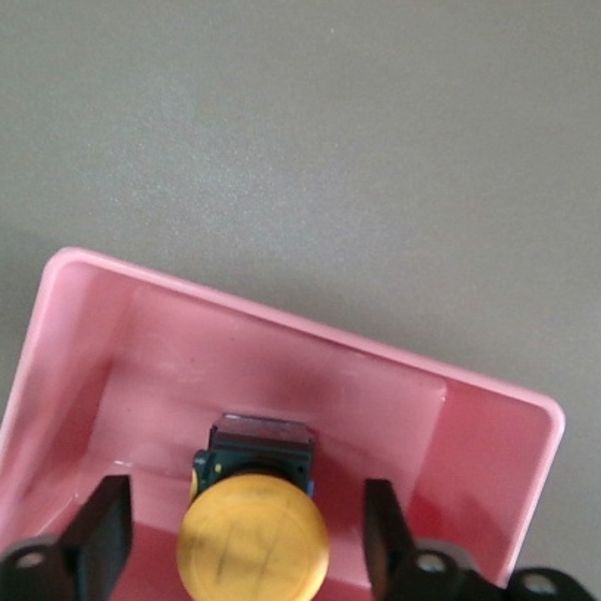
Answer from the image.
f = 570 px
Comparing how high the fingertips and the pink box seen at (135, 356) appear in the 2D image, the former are lower.
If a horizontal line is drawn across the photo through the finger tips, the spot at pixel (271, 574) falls below it.
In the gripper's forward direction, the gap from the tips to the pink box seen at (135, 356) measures 6cm.
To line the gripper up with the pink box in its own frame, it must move 3cm up.
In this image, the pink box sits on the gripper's left.
